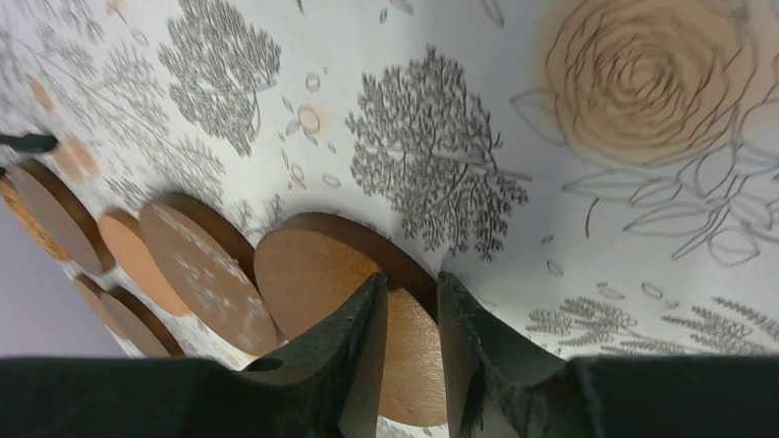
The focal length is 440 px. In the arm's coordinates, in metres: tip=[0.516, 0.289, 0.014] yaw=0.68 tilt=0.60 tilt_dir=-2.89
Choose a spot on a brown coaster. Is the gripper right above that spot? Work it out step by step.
Brown coaster: pixel (60, 213)
Going straight down, the gripper lands at: (413, 279)
Offset right in the picture ≈ -0.320 m
Offset up in the picture ≈ -0.086 m, ignoring height (the point only appears above the landing spot because of the viewpoint)
Picture right, in the arm's axes = (cos(yaw), sin(yaw)) = (cos(0.68), sin(0.68)) = (0.778, 0.629)
Picture up, in the arm's axes = (-sin(yaw), cos(yaw)) = (-0.629, 0.778)
Move = offset right × picture right + offset up × picture up = -0.320 × (0.778, 0.629) + (-0.086) × (-0.629, 0.778) = (-0.195, -0.268) m
New position = tip + move = (0.516, 0.289) + (-0.195, -0.268) = (0.321, 0.021) m
Length of the move = √((-0.195)² + (-0.268)²) = 0.331 m
Lined up (within 0.02 m)? 0.331 ≥ 0.02, so no
